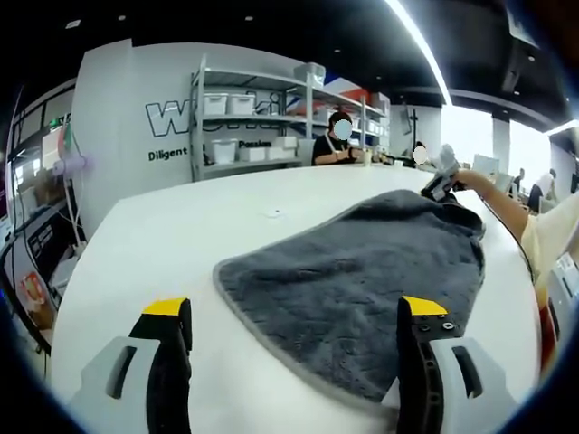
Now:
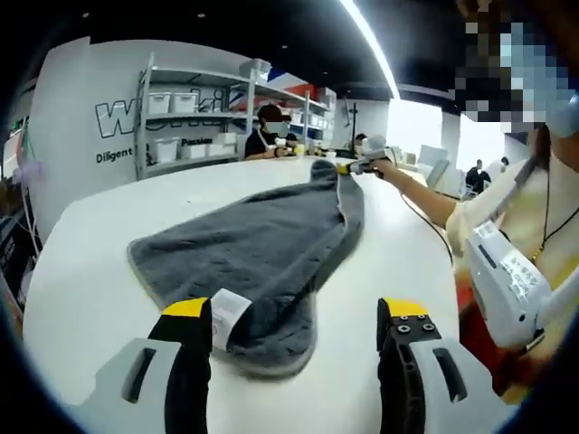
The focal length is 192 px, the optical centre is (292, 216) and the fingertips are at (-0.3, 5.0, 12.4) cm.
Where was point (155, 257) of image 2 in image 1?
[265, 291]
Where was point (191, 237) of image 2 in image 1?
[309, 265]
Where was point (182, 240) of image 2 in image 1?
[299, 268]
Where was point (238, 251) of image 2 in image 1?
[374, 284]
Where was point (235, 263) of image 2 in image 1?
[379, 302]
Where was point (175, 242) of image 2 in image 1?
[290, 271]
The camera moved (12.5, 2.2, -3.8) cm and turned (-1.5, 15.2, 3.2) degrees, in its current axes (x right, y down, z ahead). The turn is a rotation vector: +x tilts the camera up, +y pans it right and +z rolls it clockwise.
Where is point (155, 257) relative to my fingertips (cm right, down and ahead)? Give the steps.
In image 1: (265, 291)
Lens distortion: too large to triangulate
Depth ≈ 22.5 cm
Right of the camera ≈ -20.3 cm
Down from the camera ≈ 6.0 cm
From the fingertips = (right, down, depth) − fingertips = (-20.3, 6.0, 22.5) − (-0.3, 5.0, 12.4) = (-20.0, 1.0, 10.1) cm
Is that point where the fingertips would close? no
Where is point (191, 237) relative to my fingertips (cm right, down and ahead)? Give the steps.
In image 1: (309, 265)
Lens distortion: too large to triangulate
Depth ≈ 27.6 cm
Right of the camera ≈ -16.3 cm
Down from the camera ≈ 3.3 cm
From the fingertips = (right, down, depth) − fingertips = (-16.3, 3.3, 27.6) − (-0.3, 5.0, 12.4) = (-16.0, -1.7, 15.2) cm
Is that point where the fingertips would close? no
